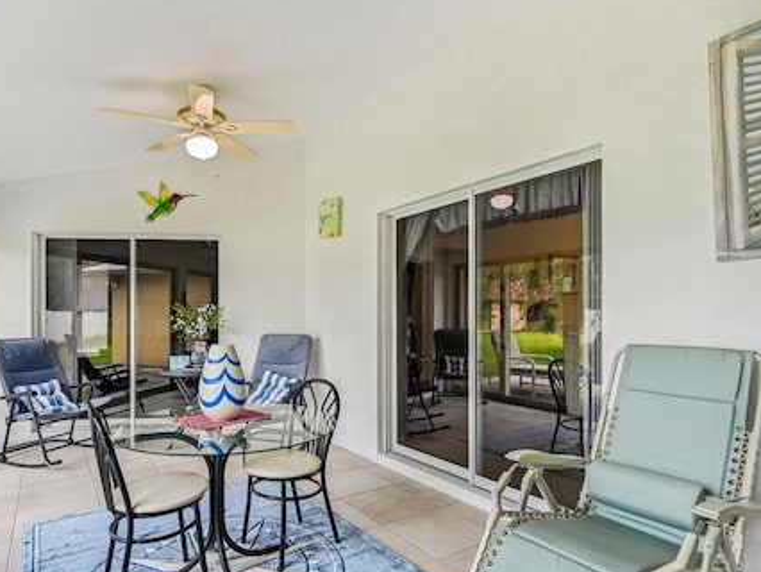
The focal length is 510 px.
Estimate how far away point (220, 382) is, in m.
2.701
